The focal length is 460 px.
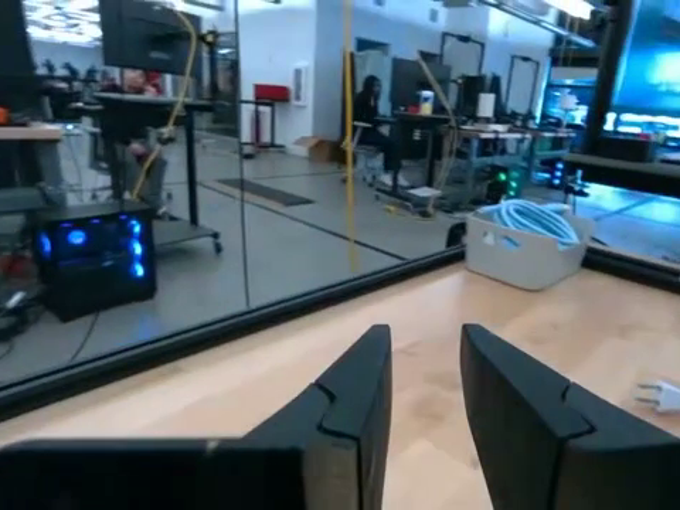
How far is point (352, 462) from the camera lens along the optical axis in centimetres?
5.3

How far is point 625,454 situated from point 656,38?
1.249m

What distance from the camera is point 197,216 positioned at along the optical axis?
3335mm

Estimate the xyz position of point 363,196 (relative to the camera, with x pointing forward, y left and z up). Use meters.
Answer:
(4.985, -0.265, 0.634)

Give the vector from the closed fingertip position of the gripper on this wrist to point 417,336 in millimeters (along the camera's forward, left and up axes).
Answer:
(377, -63, -67)

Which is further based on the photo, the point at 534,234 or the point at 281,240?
the point at 281,240

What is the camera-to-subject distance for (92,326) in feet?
7.111

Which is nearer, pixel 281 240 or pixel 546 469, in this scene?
pixel 546 469

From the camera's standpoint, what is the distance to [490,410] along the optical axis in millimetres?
81

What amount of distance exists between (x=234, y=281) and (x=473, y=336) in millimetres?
2685

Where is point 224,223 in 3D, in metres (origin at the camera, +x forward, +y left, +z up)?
(3.804, 0.920, 0.255)

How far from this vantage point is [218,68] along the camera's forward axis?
2786 mm

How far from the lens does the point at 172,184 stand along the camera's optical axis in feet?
10.968

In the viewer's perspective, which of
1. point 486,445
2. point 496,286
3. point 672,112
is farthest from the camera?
point 672,112

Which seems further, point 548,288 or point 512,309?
point 548,288

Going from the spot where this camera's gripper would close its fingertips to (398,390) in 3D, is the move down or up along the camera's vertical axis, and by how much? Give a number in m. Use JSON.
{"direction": "down", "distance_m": 0.097}

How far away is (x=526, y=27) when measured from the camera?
518.2cm

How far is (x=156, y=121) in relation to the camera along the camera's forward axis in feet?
8.859

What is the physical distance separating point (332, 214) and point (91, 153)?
6.539 feet

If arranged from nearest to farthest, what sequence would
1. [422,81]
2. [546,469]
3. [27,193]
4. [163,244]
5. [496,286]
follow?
[546,469] → [496,286] → [27,193] → [163,244] → [422,81]

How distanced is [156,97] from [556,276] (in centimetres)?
261.5

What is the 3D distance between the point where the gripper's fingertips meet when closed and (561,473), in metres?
0.053

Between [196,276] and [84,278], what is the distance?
62.3 cm

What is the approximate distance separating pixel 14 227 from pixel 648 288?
8.934ft

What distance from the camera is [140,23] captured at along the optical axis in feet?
8.352

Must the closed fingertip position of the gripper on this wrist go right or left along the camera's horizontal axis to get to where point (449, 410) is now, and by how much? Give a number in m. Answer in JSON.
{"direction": "right", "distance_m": 0.071}

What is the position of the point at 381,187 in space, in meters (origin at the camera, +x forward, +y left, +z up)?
(4.939, -0.461, 0.722)
